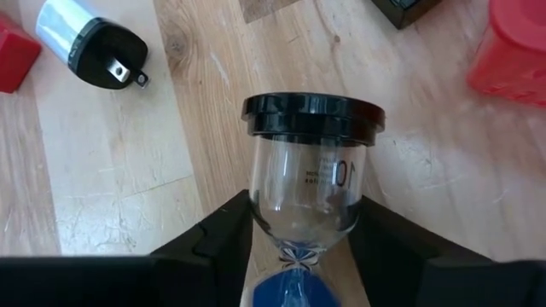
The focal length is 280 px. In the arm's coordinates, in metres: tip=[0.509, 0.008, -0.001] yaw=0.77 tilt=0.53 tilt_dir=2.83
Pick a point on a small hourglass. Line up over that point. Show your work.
Small hourglass: at (316, 129)
Where the gripper would land: (300, 201)
Offset right in the picture: about 0.010 m
Offset up in the picture: about 0.023 m
Picture right, in the arm's axes = (cos(yaw), sin(yaw)) = (cos(0.77), sin(0.77)) = (0.718, 0.696)
Picture up, in the arm's axes = (-sin(yaw), cos(yaw)) = (-0.696, 0.718)
Move = offset right * picture right + offset up * picture up = 0.010 * (0.718, 0.696) + 0.023 * (-0.696, 0.718) = (-0.009, 0.023) m
New position = tip + move = (0.509, 0.008) + (-0.009, 0.023) = (0.500, 0.031) m
Length of the move = sqrt((-0.009)^2 + 0.023^2) = 0.025 m
Lined up to begin with (within 0.02 m)? 0.025 >= 0.02, so no
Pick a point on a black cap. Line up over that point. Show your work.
Black cap: at (308, 114)
Where the gripper would land: (300, 201)
Offset right in the picture: about 0.007 m
Offset up in the picture: about 0.026 m
Picture right, in the arm's axes = (cos(yaw), sin(yaw)) = (cos(0.77), sin(0.77)) = (0.718, 0.696)
Picture up, in the arm's axes = (-sin(yaw), cos(yaw)) = (-0.696, 0.718)
Move = offset right * picture right + offset up * picture up = 0.007 * (0.718, 0.696) + 0.026 * (-0.696, 0.718) = (-0.013, 0.024) m
New position = tip + move = (0.509, 0.008) + (-0.013, 0.024) = (0.496, 0.032) m
Length of the move = sqrt((-0.013)^2 + 0.024^2) = 0.027 m
Lined up to begin with (within 0.02 m)? 0.027 >= 0.02, so no
